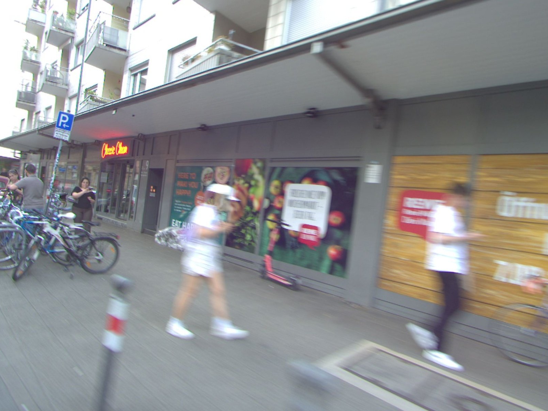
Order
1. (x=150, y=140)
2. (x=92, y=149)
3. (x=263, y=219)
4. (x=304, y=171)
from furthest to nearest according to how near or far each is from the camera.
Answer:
(x=92, y=149) → (x=150, y=140) → (x=263, y=219) → (x=304, y=171)

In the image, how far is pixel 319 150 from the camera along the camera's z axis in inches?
264

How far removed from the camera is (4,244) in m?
5.71

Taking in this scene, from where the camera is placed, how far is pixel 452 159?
5.07m

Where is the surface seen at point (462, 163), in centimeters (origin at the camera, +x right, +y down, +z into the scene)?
(274, -59, 498)

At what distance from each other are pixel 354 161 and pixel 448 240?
2.84m

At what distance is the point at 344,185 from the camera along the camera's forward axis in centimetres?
626

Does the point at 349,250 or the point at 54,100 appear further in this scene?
the point at 54,100

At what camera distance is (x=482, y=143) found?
479cm

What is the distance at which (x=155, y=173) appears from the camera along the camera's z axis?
470 inches

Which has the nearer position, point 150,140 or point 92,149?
point 150,140

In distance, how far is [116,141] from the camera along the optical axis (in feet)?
45.0

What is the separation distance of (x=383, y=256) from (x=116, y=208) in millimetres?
12630

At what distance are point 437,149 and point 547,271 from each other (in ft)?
6.82

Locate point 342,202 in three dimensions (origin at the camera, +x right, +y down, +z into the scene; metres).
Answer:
(1.25, -0.06, 6.23)

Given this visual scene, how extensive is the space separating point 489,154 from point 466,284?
1930 millimetres

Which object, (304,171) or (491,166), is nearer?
(491,166)

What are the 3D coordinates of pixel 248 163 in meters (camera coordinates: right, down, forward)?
(-0.61, -0.97, 8.17)

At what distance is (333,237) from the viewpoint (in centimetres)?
627

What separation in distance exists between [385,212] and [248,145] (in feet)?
12.8

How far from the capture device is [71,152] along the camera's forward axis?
1840cm

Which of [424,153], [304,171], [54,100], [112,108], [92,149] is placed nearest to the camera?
[424,153]

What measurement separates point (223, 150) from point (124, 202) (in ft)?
29.6
